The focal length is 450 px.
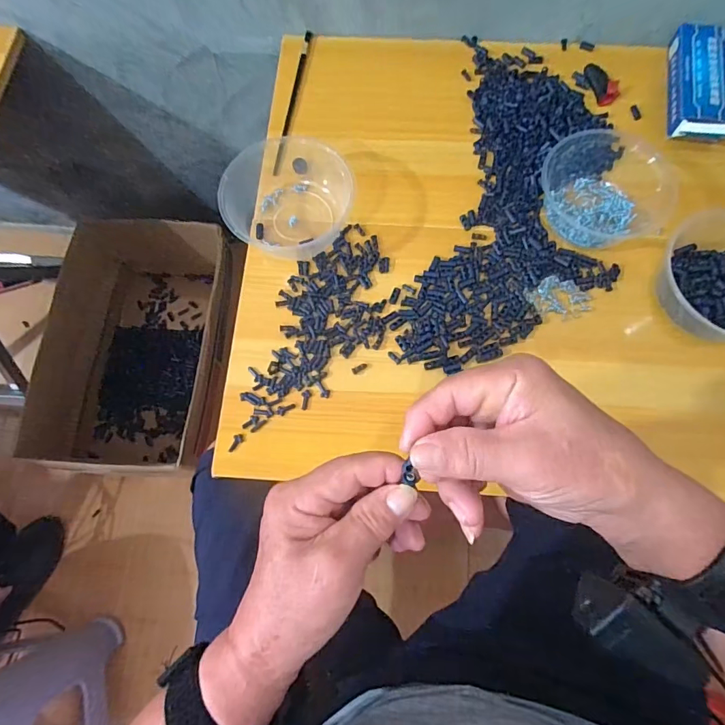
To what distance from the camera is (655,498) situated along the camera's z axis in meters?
0.213

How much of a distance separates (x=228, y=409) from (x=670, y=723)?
467 mm

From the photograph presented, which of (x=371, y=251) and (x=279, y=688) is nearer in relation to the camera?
(x=279, y=688)

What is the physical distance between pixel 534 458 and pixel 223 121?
2.617 ft

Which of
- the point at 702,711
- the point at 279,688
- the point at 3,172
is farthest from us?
the point at 3,172

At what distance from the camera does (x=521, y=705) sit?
13.14 inches

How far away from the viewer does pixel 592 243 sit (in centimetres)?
49.3

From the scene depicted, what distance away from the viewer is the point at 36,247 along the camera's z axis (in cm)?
129.5

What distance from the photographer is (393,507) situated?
24.4cm

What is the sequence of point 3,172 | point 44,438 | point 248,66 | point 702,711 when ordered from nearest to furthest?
point 702,711, point 248,66, point 44,438, point 3,172

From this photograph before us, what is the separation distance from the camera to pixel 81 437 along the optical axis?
0.928 meters

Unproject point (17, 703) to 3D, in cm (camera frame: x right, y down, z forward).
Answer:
(-51.3, 50.7, 66.9)

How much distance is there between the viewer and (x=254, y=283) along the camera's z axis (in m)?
0.506

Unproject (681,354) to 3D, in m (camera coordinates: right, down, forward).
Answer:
(0.341, -0.008, 0.482)

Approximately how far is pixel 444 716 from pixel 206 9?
0.816 metres

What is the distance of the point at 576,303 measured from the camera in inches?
19.19

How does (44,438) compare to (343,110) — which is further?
(44,438)

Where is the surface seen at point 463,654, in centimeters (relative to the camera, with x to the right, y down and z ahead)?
(9.5, 27.5, 42.3)

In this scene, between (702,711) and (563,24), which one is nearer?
(702,711)

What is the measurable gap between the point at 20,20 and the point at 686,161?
910 mm

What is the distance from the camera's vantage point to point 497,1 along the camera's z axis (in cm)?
57.5

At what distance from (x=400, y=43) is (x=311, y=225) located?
11.84 inches

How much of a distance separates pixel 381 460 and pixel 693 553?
0.156 m
